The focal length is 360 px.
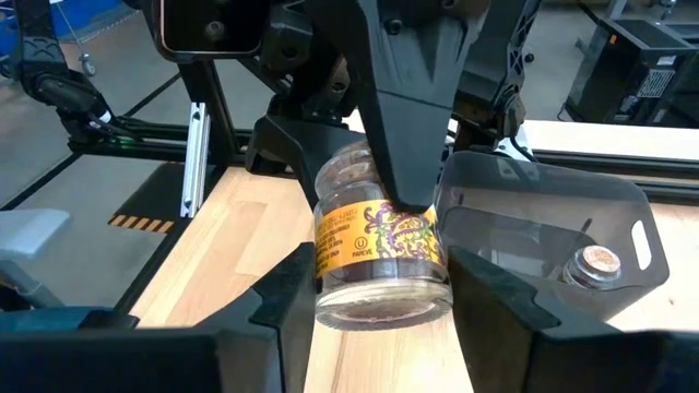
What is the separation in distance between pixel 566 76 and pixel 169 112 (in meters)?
2.787

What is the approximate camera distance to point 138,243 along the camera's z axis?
5.102 ft

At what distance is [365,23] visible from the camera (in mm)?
103

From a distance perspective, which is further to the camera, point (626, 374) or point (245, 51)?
point (245, 51)

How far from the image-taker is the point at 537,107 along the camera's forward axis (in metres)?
2.214

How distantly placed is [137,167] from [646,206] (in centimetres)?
221.1

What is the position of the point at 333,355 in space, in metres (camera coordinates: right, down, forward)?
(-0.015, 0.147, 0.328)

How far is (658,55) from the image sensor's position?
154.3 centimetres

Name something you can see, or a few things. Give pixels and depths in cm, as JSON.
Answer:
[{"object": "jar", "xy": [595, 262], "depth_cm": 31.3}]

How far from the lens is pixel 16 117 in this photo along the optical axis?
7.914ft

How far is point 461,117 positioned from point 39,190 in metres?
2.294

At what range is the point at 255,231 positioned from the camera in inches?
17.57

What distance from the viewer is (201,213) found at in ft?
1.555

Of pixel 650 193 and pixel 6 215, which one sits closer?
pixel 650 193

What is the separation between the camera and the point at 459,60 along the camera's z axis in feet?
0.393

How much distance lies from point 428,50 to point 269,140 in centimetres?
8.8

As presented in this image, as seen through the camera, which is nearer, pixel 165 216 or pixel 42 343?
pixel 42 343

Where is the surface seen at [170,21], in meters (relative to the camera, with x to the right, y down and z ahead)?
(-0.069, -0.068, 0.135)
